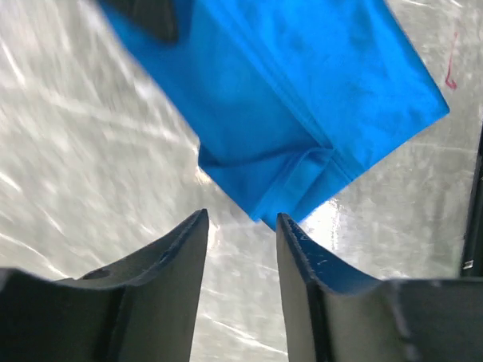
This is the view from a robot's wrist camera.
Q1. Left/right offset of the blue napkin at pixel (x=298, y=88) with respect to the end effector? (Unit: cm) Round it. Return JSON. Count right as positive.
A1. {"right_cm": 4}

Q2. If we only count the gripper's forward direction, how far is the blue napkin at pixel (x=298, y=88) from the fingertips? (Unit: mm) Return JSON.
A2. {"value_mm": 119}

